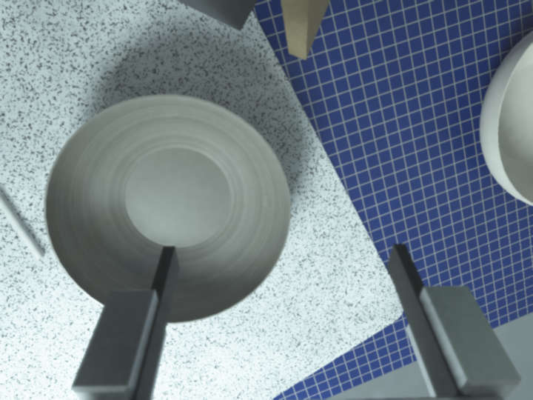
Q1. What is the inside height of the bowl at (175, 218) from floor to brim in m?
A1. approx. 0.053 m

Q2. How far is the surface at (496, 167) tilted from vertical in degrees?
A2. approx. 5°

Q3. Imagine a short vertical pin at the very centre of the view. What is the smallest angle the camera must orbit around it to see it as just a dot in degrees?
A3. approx. 18°

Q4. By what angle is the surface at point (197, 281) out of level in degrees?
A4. approx. 47°

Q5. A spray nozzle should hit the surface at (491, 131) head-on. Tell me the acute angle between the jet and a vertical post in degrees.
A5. approx. 87°

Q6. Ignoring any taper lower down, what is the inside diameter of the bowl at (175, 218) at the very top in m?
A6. approx. 0.160 m

